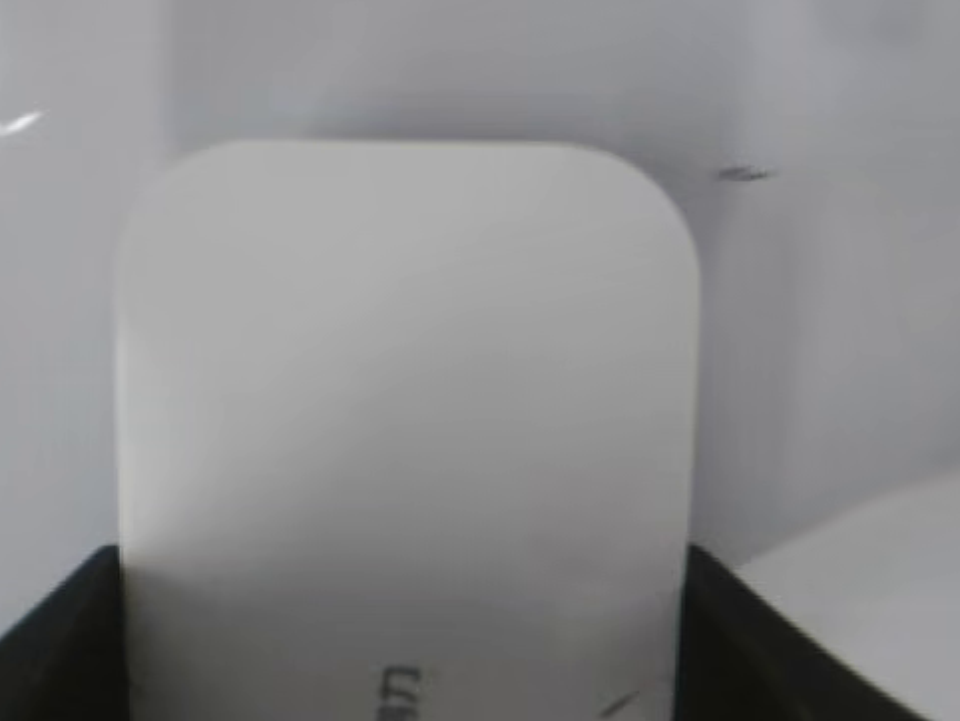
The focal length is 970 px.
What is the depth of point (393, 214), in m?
0.099
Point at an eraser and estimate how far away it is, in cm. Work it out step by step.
Location: (401, 496)
Opposite edges: (120, 527), (688, 527)
Apparent size = 688 - 120 = 568 px
True size ≈ 6.0 cm
Distance = focal length × true size / apparent size = 970 × 6.0 / 568 = 10.2 cm
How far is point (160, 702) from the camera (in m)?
0.107
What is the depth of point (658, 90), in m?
0.120
